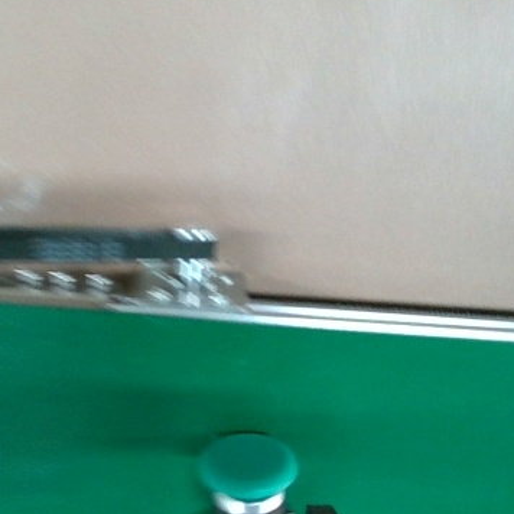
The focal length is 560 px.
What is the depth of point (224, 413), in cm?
23.7
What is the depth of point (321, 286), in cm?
29.0
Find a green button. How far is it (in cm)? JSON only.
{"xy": [246, 467], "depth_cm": 23.4}
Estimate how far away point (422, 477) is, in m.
0.241
